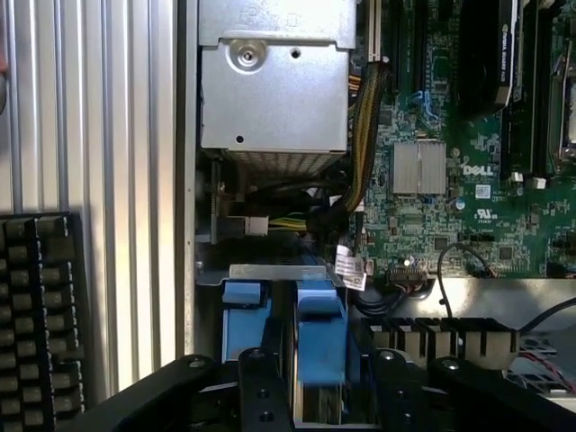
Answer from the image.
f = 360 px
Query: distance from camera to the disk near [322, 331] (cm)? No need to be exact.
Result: 15
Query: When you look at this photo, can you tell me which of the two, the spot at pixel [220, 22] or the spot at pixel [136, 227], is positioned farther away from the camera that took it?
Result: spot at pixel [136, 227]
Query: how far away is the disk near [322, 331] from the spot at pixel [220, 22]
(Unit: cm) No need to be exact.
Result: 14
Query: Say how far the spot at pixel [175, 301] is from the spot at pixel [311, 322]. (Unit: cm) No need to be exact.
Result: 21
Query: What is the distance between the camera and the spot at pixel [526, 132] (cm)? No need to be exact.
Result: 28
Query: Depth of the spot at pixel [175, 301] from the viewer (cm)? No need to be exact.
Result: 33
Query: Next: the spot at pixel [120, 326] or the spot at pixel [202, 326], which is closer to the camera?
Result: spot at pixel [202, 326]
